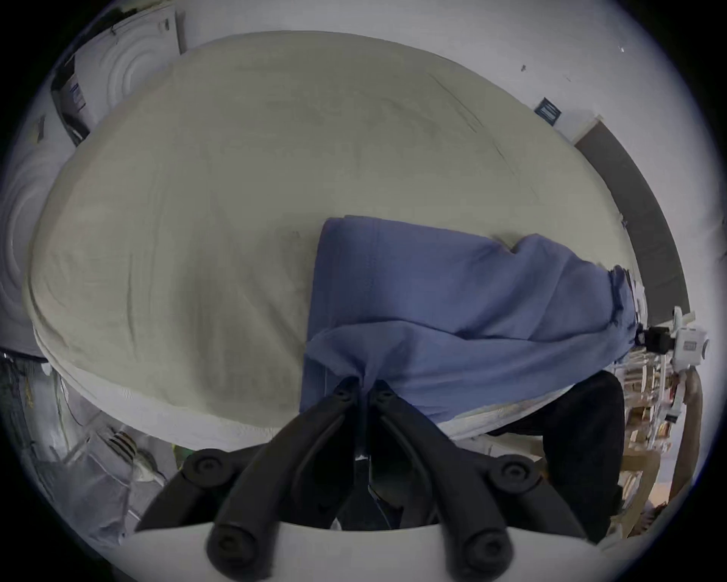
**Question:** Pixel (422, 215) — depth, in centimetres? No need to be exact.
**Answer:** Around 16cm

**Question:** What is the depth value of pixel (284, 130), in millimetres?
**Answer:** Around 157mm

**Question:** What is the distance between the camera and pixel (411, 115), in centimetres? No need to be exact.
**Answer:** Around 20cm

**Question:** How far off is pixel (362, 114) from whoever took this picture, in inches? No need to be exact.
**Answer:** Around 7in

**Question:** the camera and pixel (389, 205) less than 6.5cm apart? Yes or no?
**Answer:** No

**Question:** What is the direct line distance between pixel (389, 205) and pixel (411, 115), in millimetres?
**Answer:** Around 154mm

